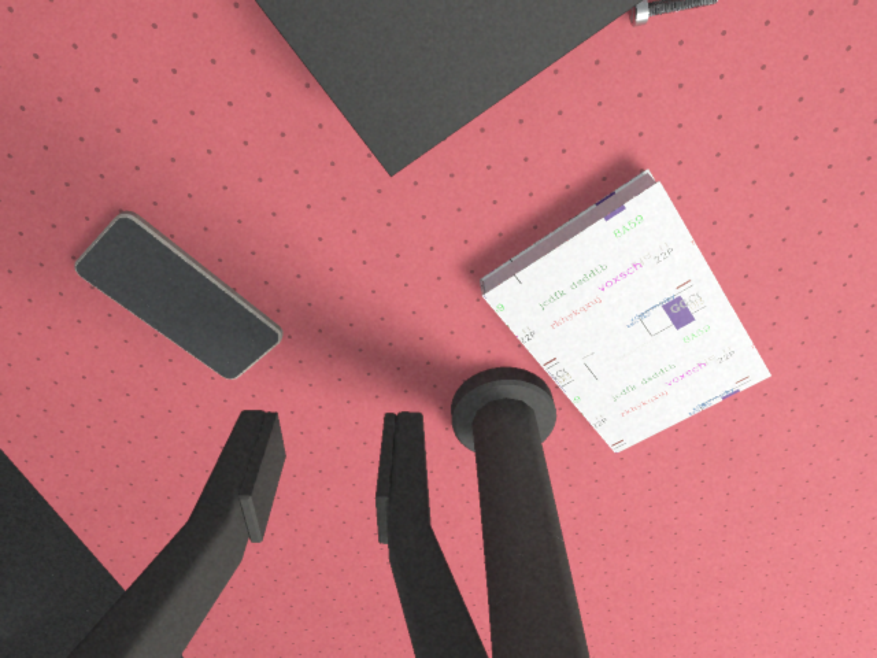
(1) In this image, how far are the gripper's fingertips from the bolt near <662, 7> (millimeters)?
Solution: Approximately 339 millimeters
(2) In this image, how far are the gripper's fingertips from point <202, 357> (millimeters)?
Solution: Approximately 393 millimeters
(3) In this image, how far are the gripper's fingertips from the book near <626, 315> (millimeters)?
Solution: Approximately 365 millimeters
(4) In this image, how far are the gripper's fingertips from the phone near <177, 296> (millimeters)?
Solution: Approximately 370 millimeters
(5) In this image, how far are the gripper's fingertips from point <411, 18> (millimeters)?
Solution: Approximately 238 millimeters
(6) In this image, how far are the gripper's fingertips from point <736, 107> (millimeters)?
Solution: Approximately 380 millimeters
